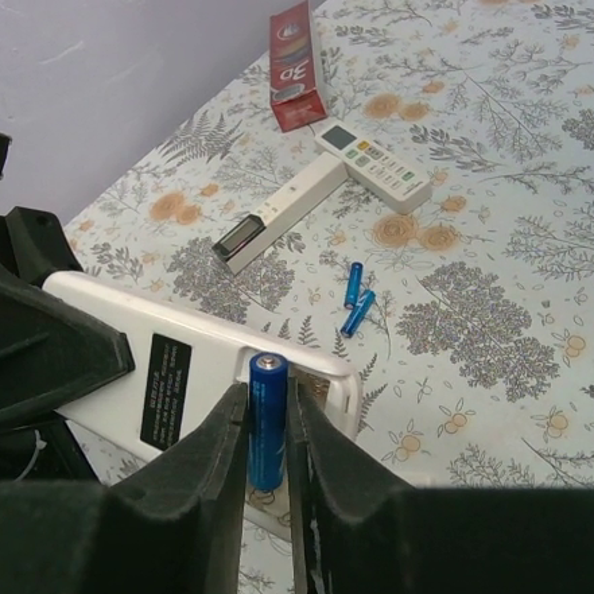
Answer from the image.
the black label at x=171, y=356 size along longest axis = 0.035 m.
the black label at x=171, y=356 distance from lens = 0.164 m.
the thin white remote at x=396, y=182 depth value = 0.473 m.
lens-to-blue battery at x=267, y=369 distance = 0.137 m.
point-to-point distance the thin white remote at x=396, y=182–the black label at x=171, y=356 = 0.367 m.
